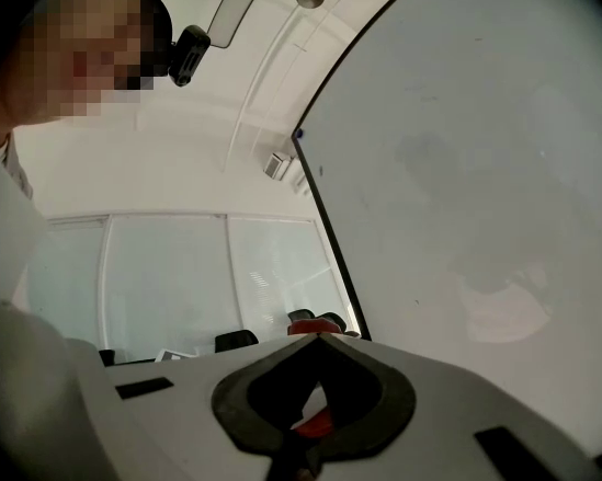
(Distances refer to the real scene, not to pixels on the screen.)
From the point at [383, 302] to the point at [236, 198] it is 200.0cm.
From the point at [330, 109] to the point at [420, 206] it is 31.2cm.
From the point at [396, 359] to the point at [183, 312] it is 158.5cm.
